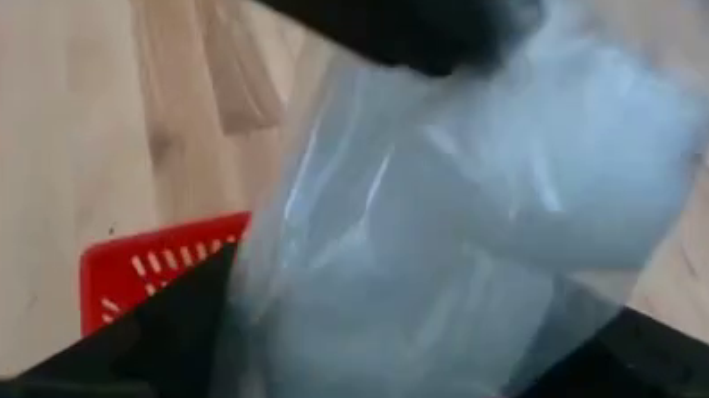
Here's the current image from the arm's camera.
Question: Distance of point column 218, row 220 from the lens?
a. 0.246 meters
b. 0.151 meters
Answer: a

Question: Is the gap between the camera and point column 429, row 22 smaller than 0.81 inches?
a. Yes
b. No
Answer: b

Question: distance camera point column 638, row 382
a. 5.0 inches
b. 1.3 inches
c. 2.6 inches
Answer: c

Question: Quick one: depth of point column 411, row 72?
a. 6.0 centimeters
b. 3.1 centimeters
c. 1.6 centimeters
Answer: a

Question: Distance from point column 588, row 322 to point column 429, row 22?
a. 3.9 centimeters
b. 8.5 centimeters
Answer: a

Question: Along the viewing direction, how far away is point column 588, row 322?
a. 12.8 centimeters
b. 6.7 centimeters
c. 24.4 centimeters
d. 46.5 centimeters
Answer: b

